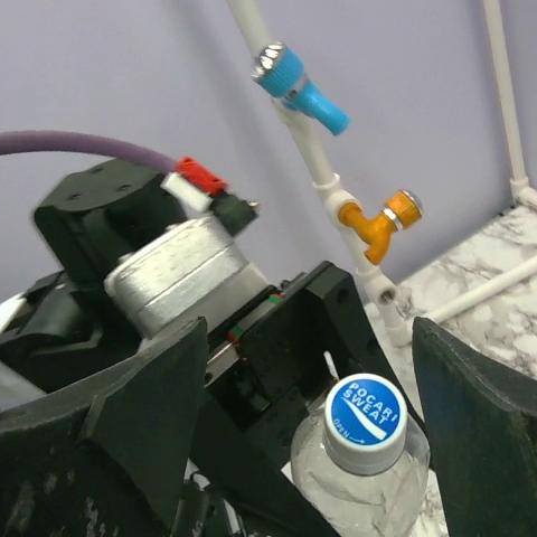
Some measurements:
Shifting the orange tap which way, right or left in the camera view, would widen the horizontal gap between it and the blue valve?
a. left
b. right
Answer: b. right
Of the blue valve or the blue-and-white cap seen at [365, 407], which would a right-moving sweep hit last?
a. the blue-and-white cap
b. the blue valve
Answer: a. the blue-and-white cap
A shout from the camera bounces off each object. Which of the blue-and-white cap seen at [365, 407] or the blue valve sends its echo back quicker?
a. the blue valve
b. the blue-and-white cap
Answer: b. the blue-and-white cap
Which half of the photo should I crop off to keep the orange tap, right or left?
a. left
b. right
Answer: a. left
